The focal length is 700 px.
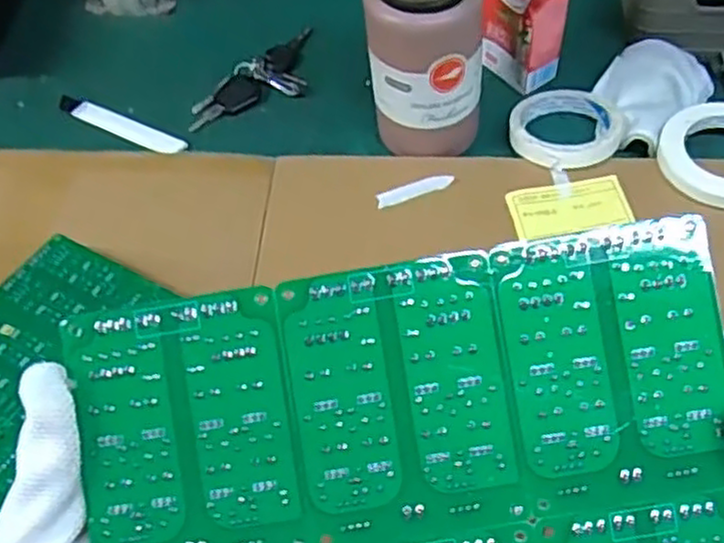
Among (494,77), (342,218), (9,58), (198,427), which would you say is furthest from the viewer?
(9,58)

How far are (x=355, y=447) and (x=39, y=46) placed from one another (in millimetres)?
686

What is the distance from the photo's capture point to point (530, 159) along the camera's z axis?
23.83 inches

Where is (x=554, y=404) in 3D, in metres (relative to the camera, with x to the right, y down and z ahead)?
(0.062, 0.043, 0.217)

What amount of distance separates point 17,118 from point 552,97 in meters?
0.48

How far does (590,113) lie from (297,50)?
286mm

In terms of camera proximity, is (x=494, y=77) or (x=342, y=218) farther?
(x=494, y=77)

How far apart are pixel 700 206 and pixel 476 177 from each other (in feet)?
0.60

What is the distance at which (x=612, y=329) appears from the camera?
8.59 inches

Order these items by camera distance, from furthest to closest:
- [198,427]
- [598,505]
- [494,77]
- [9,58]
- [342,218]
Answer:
1. [9,58]
2. [494,77]
3. [342,218]
4. [198,427]
5. [598,505]

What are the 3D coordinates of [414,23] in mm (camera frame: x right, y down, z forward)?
(42, -179, 556)

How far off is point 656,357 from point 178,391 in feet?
0.51

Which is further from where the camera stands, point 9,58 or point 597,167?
point 9,58

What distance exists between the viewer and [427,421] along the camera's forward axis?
0.724 ft

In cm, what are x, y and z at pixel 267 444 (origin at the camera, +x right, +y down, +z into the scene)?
(-3.0, 5.6, 22.6)

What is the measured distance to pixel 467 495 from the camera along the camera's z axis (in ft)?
0.70

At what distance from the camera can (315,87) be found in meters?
0.70

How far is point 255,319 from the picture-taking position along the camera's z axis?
0.772 ft

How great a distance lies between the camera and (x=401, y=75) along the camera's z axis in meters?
0.57

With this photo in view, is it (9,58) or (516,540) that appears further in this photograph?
(9,58)

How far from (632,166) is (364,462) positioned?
17.91 inches

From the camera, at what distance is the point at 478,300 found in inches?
8.91

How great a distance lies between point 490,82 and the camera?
0.68 metres
